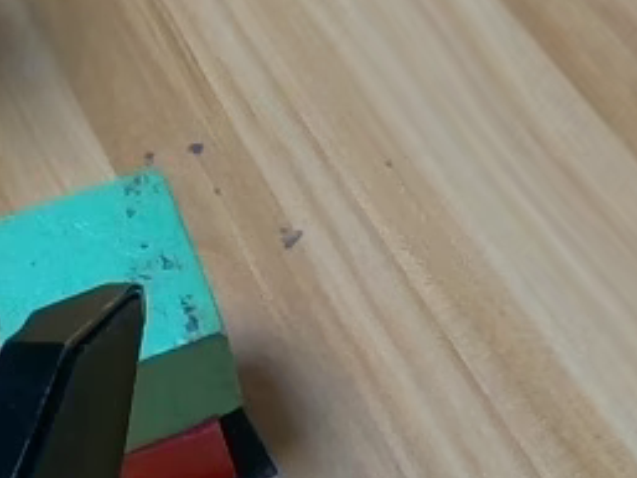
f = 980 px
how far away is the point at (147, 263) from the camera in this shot 7.5 in from the camera.
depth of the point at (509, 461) The depth is 9.7 in.
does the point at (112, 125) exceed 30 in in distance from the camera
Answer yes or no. no
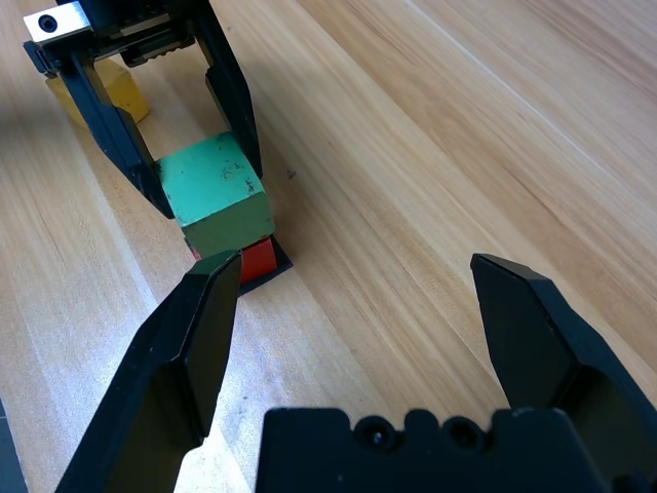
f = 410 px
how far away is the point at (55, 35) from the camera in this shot 6.3 in from the camera.
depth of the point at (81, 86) The depth is 6.5 in.
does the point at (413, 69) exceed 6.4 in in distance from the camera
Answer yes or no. yes
